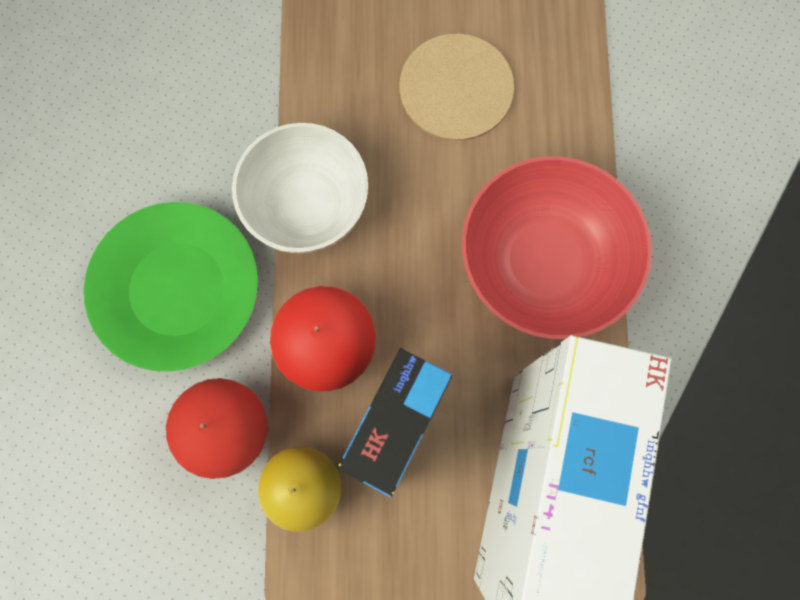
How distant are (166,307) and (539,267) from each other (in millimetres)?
316

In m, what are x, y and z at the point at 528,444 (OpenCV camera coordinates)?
(0.080, 0.090, 0.461)

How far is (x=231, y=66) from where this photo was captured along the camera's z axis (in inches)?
26.39

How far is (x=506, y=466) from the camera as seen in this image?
0.536m

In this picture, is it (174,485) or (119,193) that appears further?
(119,193)

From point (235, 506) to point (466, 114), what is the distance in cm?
38.5

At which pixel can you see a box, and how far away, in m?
(395, 422), 0.452 m

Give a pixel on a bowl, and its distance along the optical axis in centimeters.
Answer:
(556, 247), 62.7 centimeters

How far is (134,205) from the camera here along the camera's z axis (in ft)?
2.112

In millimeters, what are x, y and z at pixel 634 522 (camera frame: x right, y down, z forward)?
(121, 115, 380)

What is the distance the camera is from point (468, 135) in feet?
2.127

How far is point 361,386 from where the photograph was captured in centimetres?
60.8

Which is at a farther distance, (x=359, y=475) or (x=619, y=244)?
(x=619, y=244)

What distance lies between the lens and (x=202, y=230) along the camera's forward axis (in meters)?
0.627

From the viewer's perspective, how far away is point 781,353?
1.515 meters

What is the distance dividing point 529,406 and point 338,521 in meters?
0.196

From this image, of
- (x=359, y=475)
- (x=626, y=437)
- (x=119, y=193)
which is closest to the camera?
(x=626, y=437)

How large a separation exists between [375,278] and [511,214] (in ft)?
0.418

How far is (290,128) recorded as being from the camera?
0.609 m
